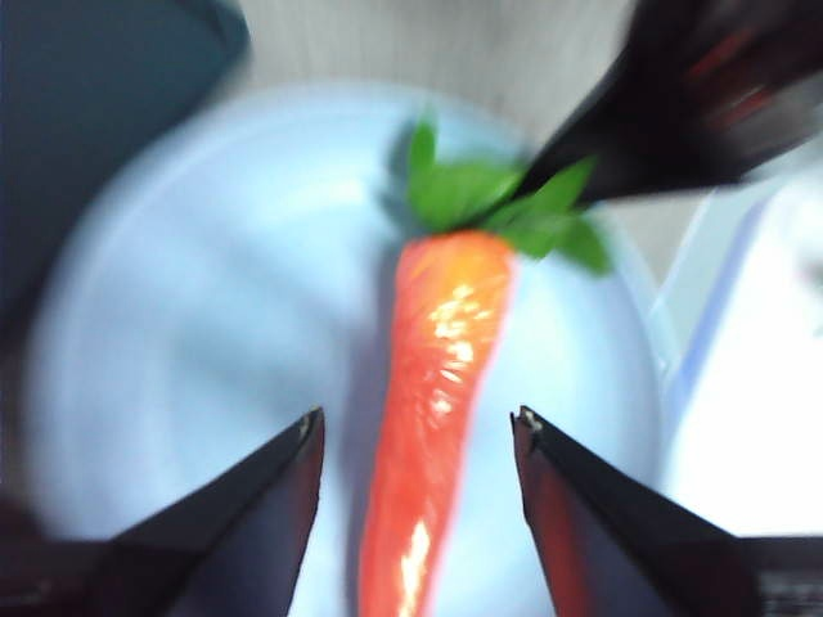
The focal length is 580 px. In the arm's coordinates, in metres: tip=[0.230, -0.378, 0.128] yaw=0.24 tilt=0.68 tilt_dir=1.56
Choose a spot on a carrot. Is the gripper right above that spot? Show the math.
Carrot: at (455, 275)
Going straight down, the gripper lands at: (366, 456)
Offset right in the picture ≈ 0.027 m
Offset up in the picture ≈ 0.063 m
Picture right, in the arm's axes = (cos(yaw), sin(yaw)) = (cos(0.24), sin(0.24)) = (0.971, 0.238)
Picture up, in the arm's axes = (-sin(yaw), cos(yaw)) = (-0.238, 0.971)
Move = offset right × picture right + offset up × picture up = 0.027 × (0.971, 0.238) + 0.063 × (-0.238, 0.971) = (0.011, 0.068) m
Target = tip + move = (0.230, -0.378) + (0.011, 0.068) = (0.241, -0.310) m
Distance to move = √(0.011² + 0.068²) = 0.069 m
Lined up (within 0.02 m)? 0.069 ≥ 0.02, so no
